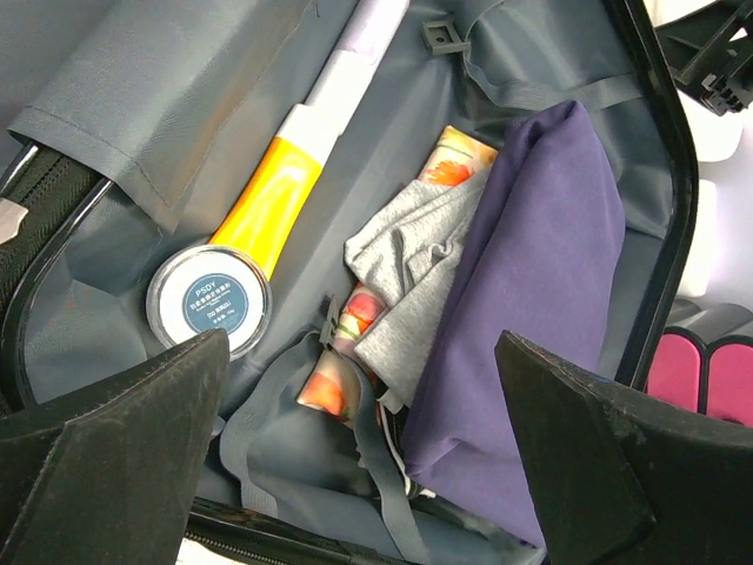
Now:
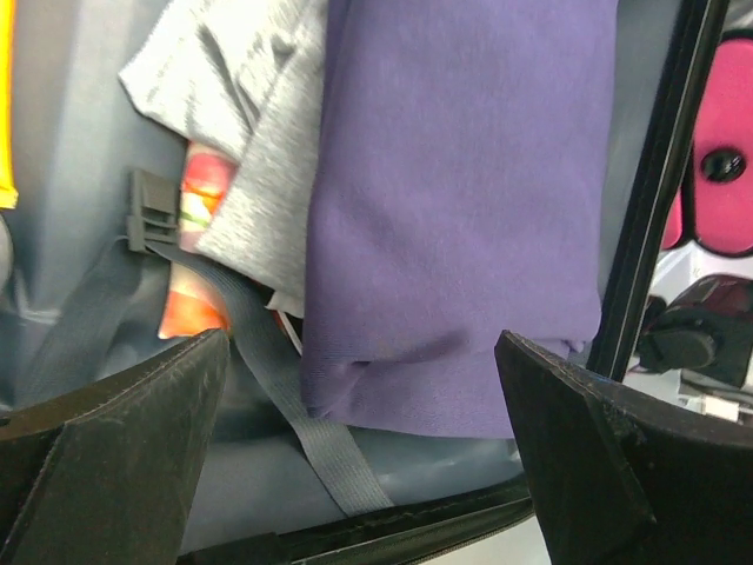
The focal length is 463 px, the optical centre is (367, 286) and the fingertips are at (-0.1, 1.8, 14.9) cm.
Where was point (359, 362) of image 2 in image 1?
[455, 439]
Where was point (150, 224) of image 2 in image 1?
[331, 328]
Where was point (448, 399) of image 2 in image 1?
[488, 489]
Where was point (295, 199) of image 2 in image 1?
[419, 337]
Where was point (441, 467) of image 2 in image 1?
[458, 560]
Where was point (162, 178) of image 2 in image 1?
[339, 303]
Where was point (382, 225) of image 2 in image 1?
[481, 364]
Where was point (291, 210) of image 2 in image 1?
[414, 342]
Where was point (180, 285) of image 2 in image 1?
[326, 370]
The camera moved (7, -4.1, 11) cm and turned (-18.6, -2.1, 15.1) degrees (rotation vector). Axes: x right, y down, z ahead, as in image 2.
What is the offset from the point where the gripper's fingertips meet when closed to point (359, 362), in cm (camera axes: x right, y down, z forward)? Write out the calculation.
Same point in image 1: (455, 439)
Lens distortion: small
Without the rotation = (455, 439) rotated by (18.6, 2.1, -15.1) degrees = (485, 257)
Shift in x = 485 - 359 = 126 px
Pixels from centre = 485 - 367 = 118 px
Depth = (focal length × move right - pixels from centre × move ahead) / shift = (463 × 7 - 118 × 11) / 126 = (3241 - 1298) / 126 = 1943 / 126 = 15.4 cm
Right of the camera = (x - centre x) × depth / focal length = (359 - 367) × 15.4 / 463 = -0.3 cm
Down from the camera = (y - centre y) × depth / focal length = (362 - 286) × 15.4 / 463 = 2.5 cm
From the fingertips = (right, down, depth) - fingertips = (-0.3, 2.5, 15.4) - (-0.1, 1.8, 14.9) = (-0.2, 0.7, 0.5) cm
Between the fingers? yes
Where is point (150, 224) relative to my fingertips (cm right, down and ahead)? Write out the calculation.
Same point in image 1: (331, 328)
Lens distortion: small
Without the rotation = (331, 328) rotated by (18.6, 2.1, -15.1) degrees = (340, 183)
Shift in x = 340 - 150 = 190 px
Pixels from centre = 340 - 367 = -27 px
Depth = (focal length × move right - pixels from centre × move ahead) / shift = (463 × 7 - (-27) × 11) / 190 = (3241 - (-297)) / 190 = 3538 / 190 = 18.6 cm
Right of the camera = (x - centre x) × depth / focal length = (150 - 367) × 18.6 / 463 = -8.7 cm
Down from the camera = (y - centre y) × depth / focal length = (224 - 286) × 18.6 / 463 = -2.5 cm
From the fingertips = (right, down, depth) - fingertips = (-8.7, -2.5, 18.6) - (-0.1, 1.8, 14.9) = (-8.6, -4.3, 3.7) cm
Between the fingers? no
